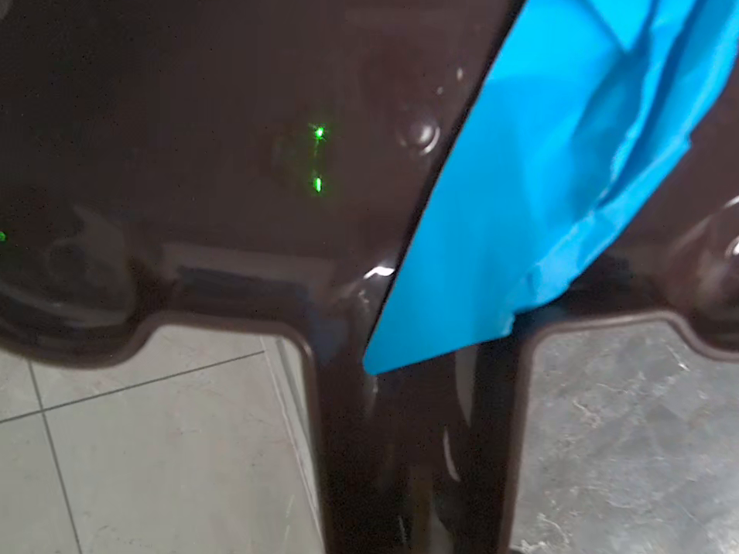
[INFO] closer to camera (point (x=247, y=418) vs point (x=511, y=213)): Point (x=511, y=213)
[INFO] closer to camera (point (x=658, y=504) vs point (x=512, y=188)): Point (x=512, y=188)
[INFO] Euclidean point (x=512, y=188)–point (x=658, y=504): 368 mm
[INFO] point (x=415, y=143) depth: 68 mm
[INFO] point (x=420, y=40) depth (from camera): 63 mm
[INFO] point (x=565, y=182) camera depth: 62 mm
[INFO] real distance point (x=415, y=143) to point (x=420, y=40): 11 mm
